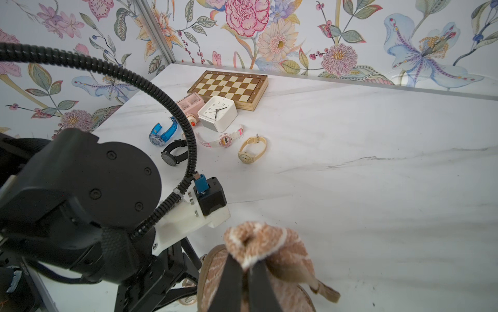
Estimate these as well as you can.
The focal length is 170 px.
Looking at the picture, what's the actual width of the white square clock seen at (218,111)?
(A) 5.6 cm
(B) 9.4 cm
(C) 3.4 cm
B
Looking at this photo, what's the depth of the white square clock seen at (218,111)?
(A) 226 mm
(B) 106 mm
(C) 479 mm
C
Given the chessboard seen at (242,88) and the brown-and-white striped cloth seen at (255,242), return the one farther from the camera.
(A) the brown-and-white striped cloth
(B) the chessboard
B
